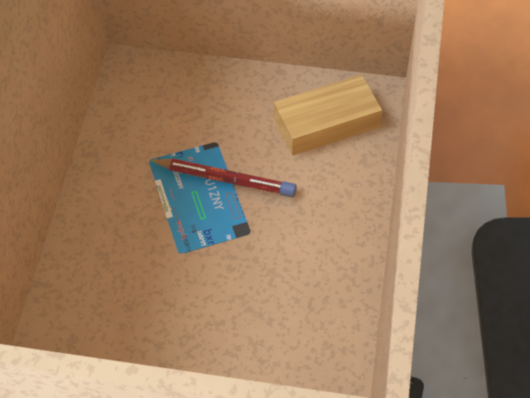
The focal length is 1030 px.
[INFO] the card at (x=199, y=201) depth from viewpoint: 749 millimetres
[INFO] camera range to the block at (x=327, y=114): 766 millimetres
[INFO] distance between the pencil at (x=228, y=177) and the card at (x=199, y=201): 28 millimetres
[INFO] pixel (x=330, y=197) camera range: 750 millimetres
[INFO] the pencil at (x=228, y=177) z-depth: 750 millimetres
